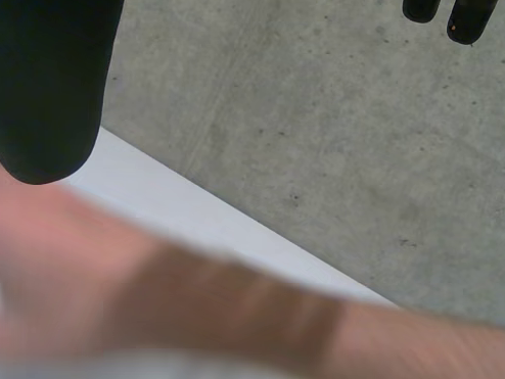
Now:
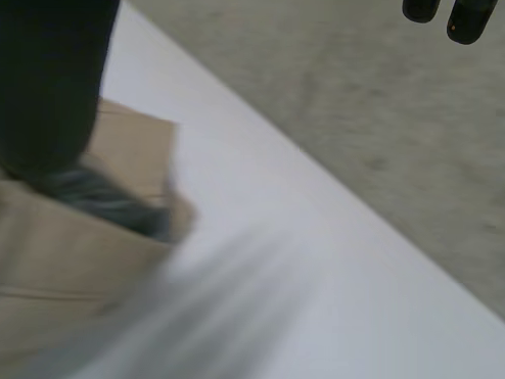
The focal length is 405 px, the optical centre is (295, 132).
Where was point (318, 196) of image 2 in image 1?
[242, 243]
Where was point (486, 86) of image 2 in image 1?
[376, 114]
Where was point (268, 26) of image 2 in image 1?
[169, 84]
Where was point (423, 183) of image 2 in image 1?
[339, 211]
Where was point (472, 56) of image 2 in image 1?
[360, 89]
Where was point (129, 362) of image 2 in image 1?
out of view
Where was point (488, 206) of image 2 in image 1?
[398, 222]
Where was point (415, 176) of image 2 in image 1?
[330, 206]
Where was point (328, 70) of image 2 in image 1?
[234, 119]
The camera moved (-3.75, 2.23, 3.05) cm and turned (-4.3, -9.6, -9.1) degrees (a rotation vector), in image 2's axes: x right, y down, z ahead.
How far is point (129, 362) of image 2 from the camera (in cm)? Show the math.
In image 1: out of view, so can't triangulate
Depth ~ 37.1 cm
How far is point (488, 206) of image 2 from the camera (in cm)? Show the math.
In image 1: (398, 222)
Lens distortion: small
Corrected for the turn = (398, 222) rotated by (4.3, 9.6, 9.1) degrees = (457, 216)
Parallax in x = 457 - 488 = -31 px
Pixels from centre = 457 - 295 = 162 px
Depth = (focal length * move right - pixels from centre * move ahead) / parallax = (405 * (-3.75) - 162 * 3.05) / (-31) = (-1518.75 - 494.1) / (-31) = -2012.85 / (-31) = 64.9 cm
